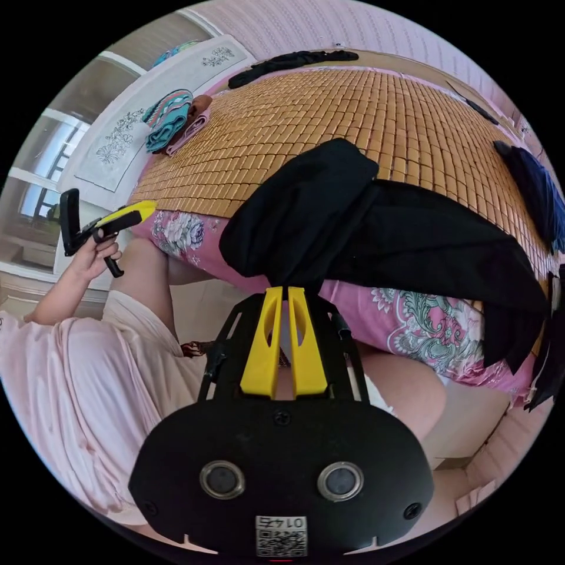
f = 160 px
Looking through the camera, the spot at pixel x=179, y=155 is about 44 cm away.
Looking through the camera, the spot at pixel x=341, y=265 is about 19 cm away.
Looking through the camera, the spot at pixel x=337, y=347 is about 7 cm away.
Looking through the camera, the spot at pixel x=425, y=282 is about 16 cm away.
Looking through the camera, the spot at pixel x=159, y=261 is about 43 cm away.
